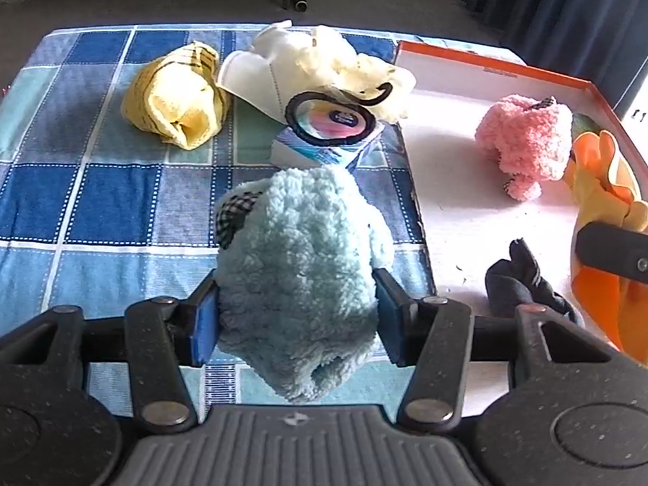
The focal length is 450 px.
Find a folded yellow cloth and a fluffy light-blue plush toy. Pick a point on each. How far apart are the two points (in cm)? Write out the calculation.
Folded yellow cloth: pixel (179, 105), depth ~ 29.6 cm
Fluffy light-blue plush toy: pixel (301, 266), depth ~ 11.8 cm
Gap across the image ~ 11.0 cm
Depth gap = 29.6 - 11.8 = 17.8 cm
Straight-line distance = sqrt(gap across the image**2 + depth gap**2) = sqrt(11.0**2 + 17.8**2) = 20.9 cm
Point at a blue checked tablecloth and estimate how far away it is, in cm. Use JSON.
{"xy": [62, 189], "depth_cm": 28.3}
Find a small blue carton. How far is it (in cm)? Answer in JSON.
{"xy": [330, 153], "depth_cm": 30.0}
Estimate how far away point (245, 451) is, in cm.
5.2
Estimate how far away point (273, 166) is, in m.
0.322
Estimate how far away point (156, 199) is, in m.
0.287
